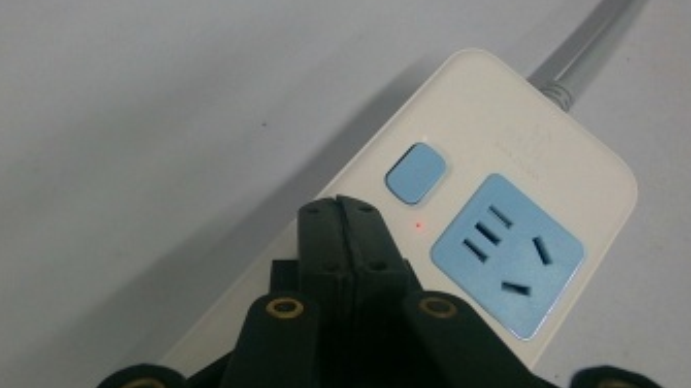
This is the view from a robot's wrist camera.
[request] Which way would a fan aimed from the blue switch at the power strip push the air, right or left as seen by the camera?
[reply] right
[request] Counting pixel columns from the left edge, does the blue switch sit in a higher-numbered column than the power strip?
[reply] no
